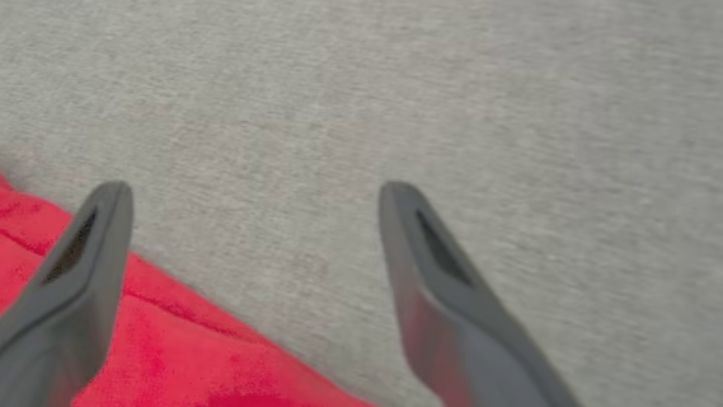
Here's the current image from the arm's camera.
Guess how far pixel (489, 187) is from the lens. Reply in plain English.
Looks like 216 millimetres.
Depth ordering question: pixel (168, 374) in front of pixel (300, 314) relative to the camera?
yes
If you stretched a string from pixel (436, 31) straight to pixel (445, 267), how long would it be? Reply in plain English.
They're about 183 millimetres apart.
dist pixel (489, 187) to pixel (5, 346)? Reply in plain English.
Roughly 172 millimetres.
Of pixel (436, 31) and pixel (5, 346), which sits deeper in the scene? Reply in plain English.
It's pixel (436, 31).
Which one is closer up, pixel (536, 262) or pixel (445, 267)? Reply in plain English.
Pixel (445, 267), it seems.
